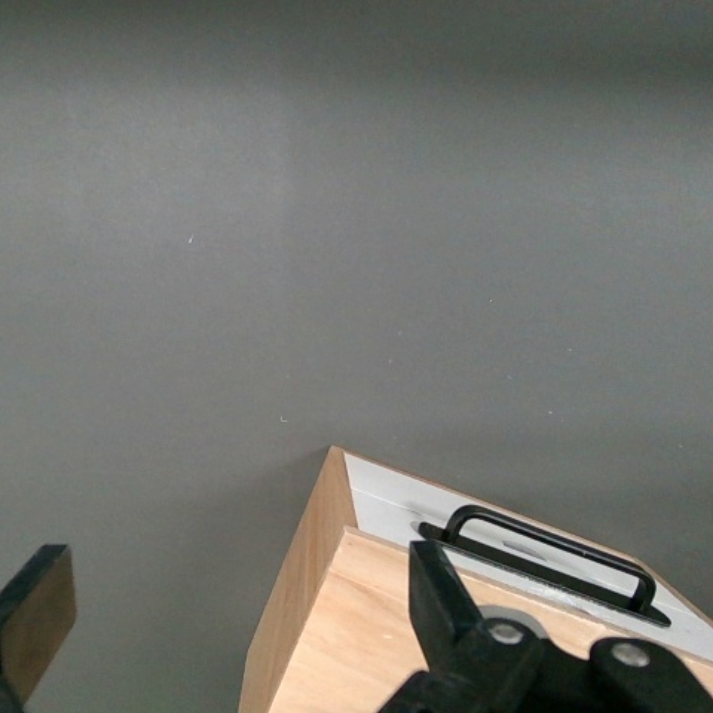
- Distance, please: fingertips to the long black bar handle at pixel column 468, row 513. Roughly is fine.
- Approximately 32 centimeters
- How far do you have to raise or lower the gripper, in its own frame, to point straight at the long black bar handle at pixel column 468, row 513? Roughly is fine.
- 8 centimeters down
